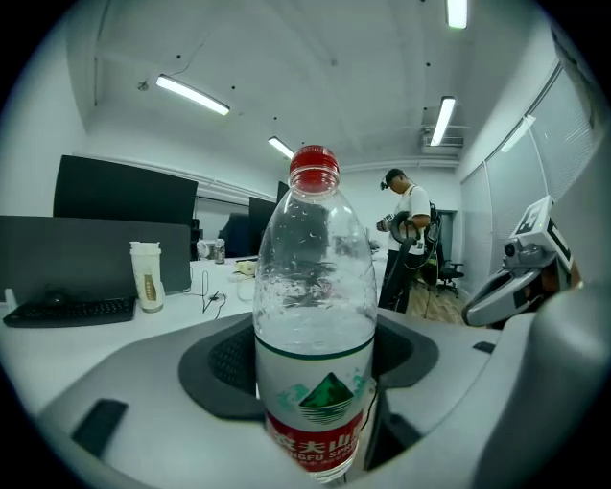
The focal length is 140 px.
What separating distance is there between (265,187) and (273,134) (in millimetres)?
1407

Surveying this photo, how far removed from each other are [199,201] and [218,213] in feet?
1.613

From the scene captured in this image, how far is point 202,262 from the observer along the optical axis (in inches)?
37.79

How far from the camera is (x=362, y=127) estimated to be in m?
2.430

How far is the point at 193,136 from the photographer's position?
2.048 metres

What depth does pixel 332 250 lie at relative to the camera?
6.7 cm

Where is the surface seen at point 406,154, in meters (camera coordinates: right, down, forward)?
(2.386, -2.138, 2.694)

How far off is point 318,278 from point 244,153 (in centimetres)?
406.4

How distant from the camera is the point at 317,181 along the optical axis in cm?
8.9

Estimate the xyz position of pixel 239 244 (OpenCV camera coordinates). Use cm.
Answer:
(-61.3, -0.4, 128.0)

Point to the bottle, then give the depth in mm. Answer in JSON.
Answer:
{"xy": [315, 314], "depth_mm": 61}

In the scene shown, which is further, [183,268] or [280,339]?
[183,268]

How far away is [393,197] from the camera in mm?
3008

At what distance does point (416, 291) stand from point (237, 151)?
4920mm

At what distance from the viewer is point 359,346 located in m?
0.062

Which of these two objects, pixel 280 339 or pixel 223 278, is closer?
pixel 280 339

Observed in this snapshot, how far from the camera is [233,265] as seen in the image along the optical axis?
3.164ft

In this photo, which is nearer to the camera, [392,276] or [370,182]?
[392,276]
